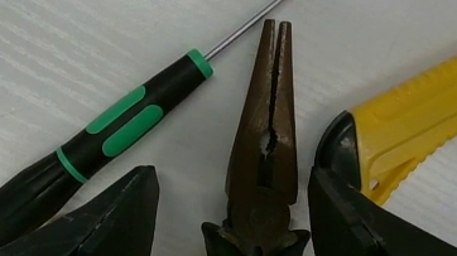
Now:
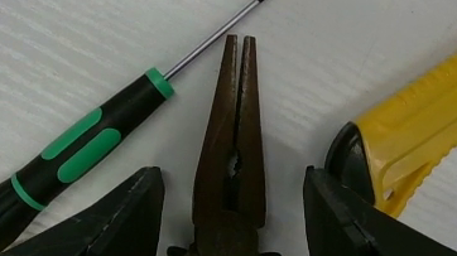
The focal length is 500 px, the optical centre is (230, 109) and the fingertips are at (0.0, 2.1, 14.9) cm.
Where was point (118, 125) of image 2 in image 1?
[160, 102]
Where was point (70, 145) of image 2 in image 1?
[114, 120]
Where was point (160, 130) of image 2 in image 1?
[200, 108]
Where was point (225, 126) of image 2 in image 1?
[261, 107]
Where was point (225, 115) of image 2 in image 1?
[261, 96]
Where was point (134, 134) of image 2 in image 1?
[175, 111]
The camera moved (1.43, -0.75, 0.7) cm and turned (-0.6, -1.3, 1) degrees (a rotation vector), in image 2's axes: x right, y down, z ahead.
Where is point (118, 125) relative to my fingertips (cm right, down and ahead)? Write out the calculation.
Same point in image 1: (160, 102)
Lens distortion: small
Without the rotation = (160, 102) rotated by (0.6, 1.3, -1) degrees = (171, 98)
Disparity in x = 171 − 118 = 53 px
Pixels from centre = 171 − 230 = -59 px
Depth = (focal length × move right − pixels from centre × move ahead) / disparity = (500 × 1.43 − (-59) × 0.7) / 53 = (715 − (-41.3)) / 53 = 756.3 / 53 = 14.3 cm
Right of the camera = (x − centre x) × depth / focal length = (118 − 230) × 14.3 / 500 = -3.2 cm
Down from the camera = (y − centre y) × depth / focal length = (125 − 109) × 14.3 / 500 = 0.5 cm
From the fingertips = (right, down, depth) − fingertips = (-3.2, 0.5, 14.3) − (0.0, 2.1, 14.9) = (-3.2, -1.6, -0.6) cm
Would closing now pinch that exact spot? maybe
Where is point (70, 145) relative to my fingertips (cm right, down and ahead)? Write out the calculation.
Same point in image 1: (114, 120)
Lens distortion: small
Without the rotation = (114, 120) rotated by (0.6, 1.3, -1) degrees = (126, 117)
Disparity in x = 126 − 70 = 56 px
Pixels from centre = 126 − 230 = -104 px
Depth = (focal length × move right − pixels from centre × move ahead) / disparity = (500 × 1.43 − (-104) × 0.7) / 56 = (715 − (-72.8)) / 56 = 787.8 / 56 = 14.1 cm
Right of the camera = (x − centre x) × depth / focal length = (70 − 230) × 14.1 / 500 = -4.5 cm
Down from the camera = (y − centre y) × depth / focal length = (145 − 109) × 14.1 / 500 = 1.0 cm
From the fingertips = (right, down, depth) − fingertips = (-4.5, 1.0, 14.1) − (0.0, 2.1, 14.9) = (-4.5, -1.1, -0.8) cm
Would closing now pinch that exact spot? maybe
